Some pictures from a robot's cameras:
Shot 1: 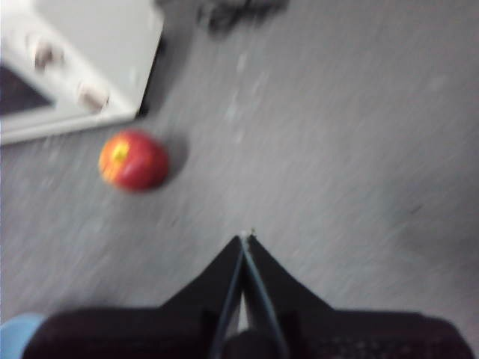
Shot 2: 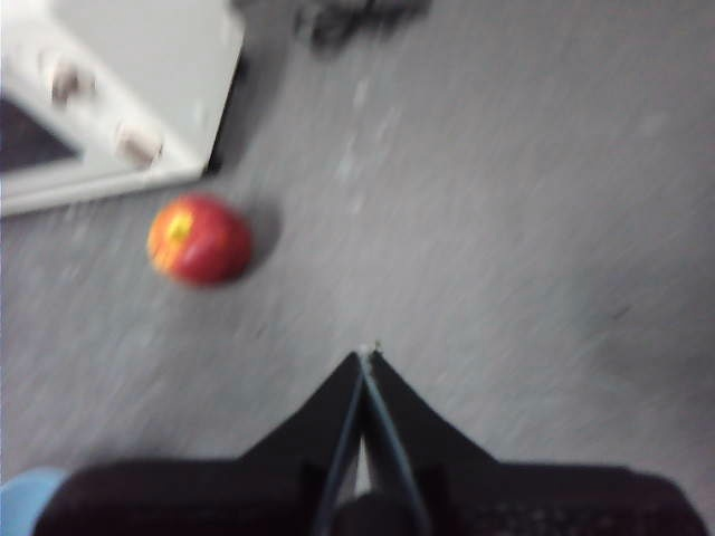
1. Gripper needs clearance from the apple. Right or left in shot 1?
right
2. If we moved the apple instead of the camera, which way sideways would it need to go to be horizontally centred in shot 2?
right
